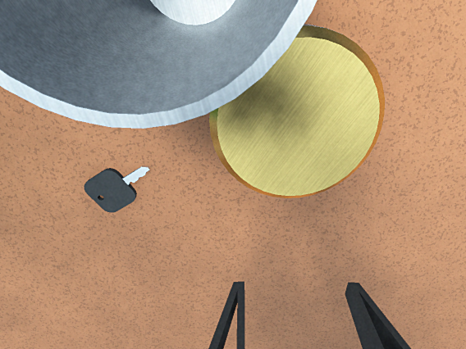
What's the offset between my fingertips and the can seen at x=303, y=118, per axis of my own frame?
11mm to the right, 36mm up and 70mm forward, relative to the hand.
Determine the axial distance between the fingertips and the key seen at x=113, y=188.
101mm from the fingertips.
left/right distance from the fingertips to the key seen at x=113, y=188
Just about 102mm to the left.
How far do the fingertips need to slide left or right to match up with point x=214, y=260?
40mm to the left, approximately.
Point x=463, y=5 left of the gripper? Answer yes or no.
no
